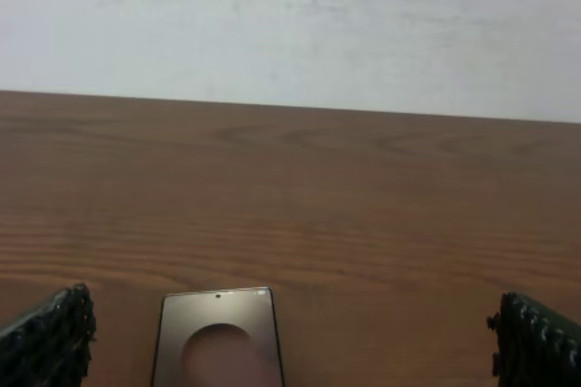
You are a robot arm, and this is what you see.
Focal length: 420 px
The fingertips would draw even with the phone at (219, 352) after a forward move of 0.115 meters.
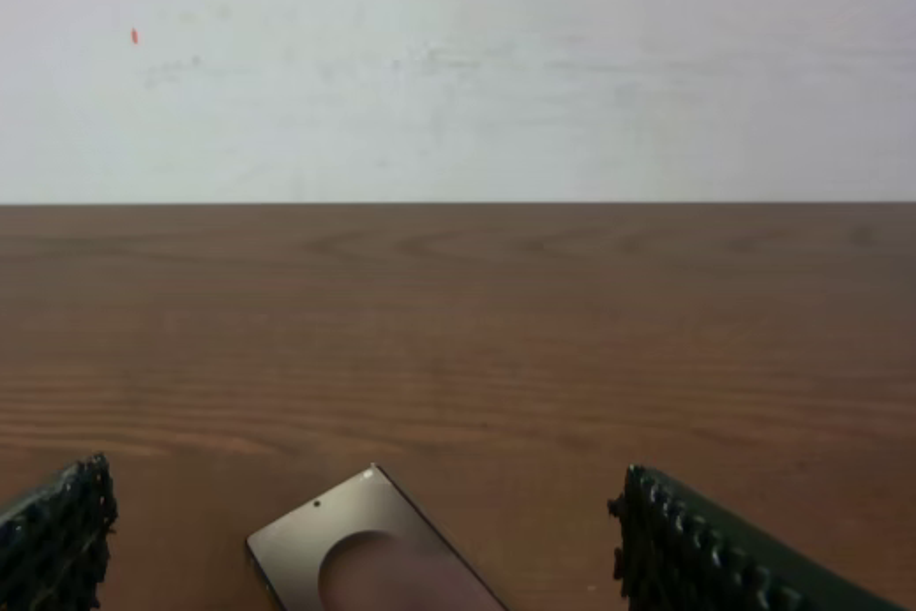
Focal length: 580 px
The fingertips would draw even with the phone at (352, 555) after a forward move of 0.106 meters.
